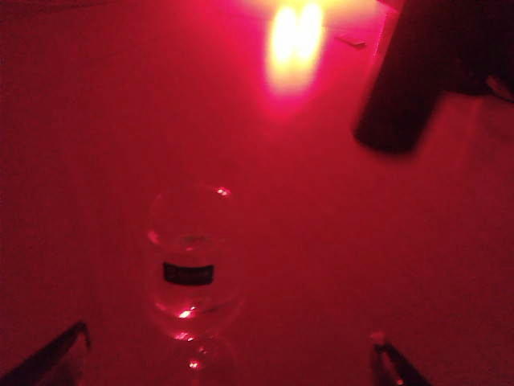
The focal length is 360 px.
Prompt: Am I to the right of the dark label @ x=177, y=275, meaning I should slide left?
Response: yes

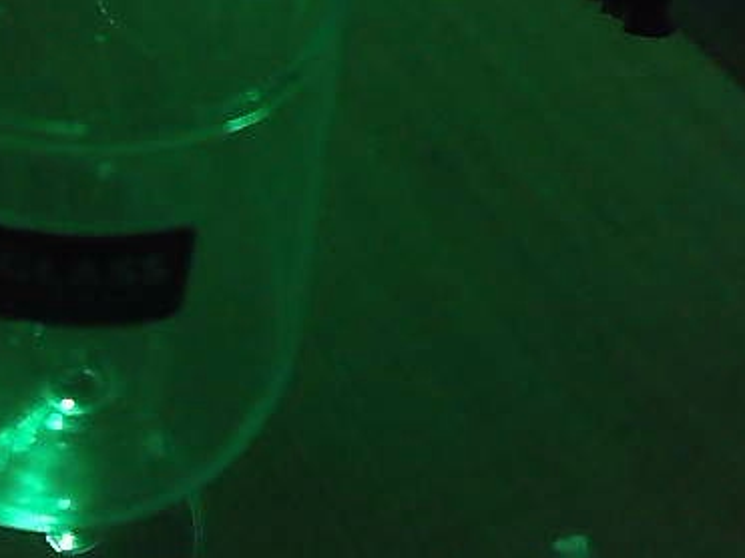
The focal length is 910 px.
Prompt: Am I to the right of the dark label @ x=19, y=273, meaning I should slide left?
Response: yes

